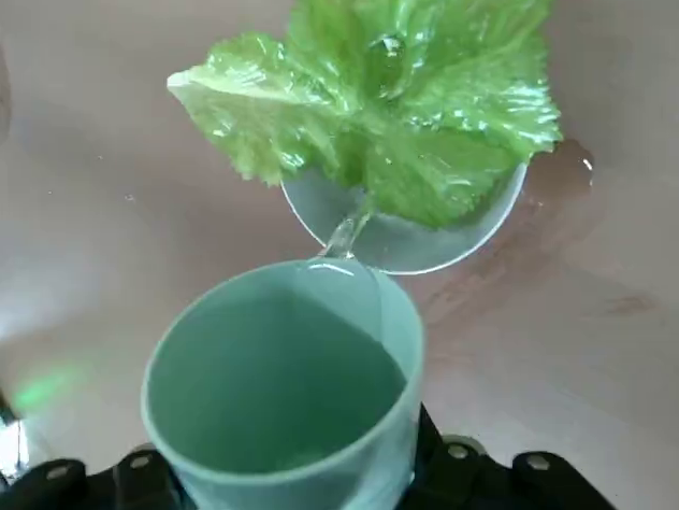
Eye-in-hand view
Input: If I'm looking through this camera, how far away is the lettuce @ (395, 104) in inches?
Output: 6.7 in or so.
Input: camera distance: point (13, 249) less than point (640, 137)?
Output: No.
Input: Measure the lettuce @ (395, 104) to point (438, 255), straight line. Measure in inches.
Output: It's about 2.8 in.
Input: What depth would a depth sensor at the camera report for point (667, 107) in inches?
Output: 6.9 in from the camera.
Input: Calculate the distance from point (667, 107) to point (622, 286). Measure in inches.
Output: Somewhere around 3.3 in.
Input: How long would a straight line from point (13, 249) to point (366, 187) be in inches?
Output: About 18.3 in, straight-line.
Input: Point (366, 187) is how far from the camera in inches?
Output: Roughly 7.8 in.
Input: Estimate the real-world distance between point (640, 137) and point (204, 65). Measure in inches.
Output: That's roughly 7.9 in.
